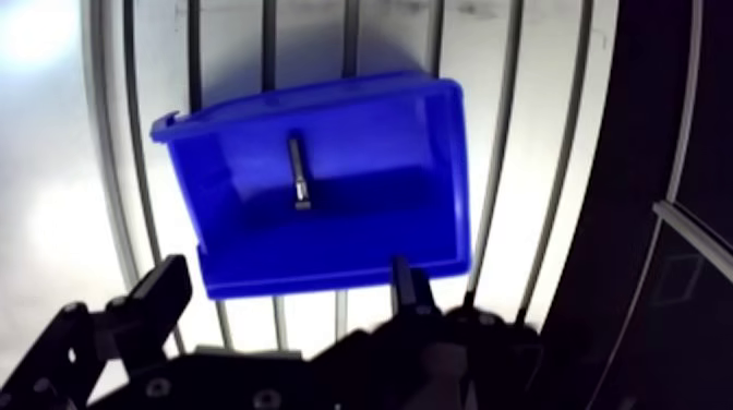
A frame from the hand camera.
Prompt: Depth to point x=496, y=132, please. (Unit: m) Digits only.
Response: 0.262

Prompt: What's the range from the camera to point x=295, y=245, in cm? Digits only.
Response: 26.0

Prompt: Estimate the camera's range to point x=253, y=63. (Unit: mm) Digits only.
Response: 240

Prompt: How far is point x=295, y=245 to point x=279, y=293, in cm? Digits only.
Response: 3.6

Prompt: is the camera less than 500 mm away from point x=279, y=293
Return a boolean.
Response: True

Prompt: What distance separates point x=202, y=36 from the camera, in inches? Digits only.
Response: 9.1

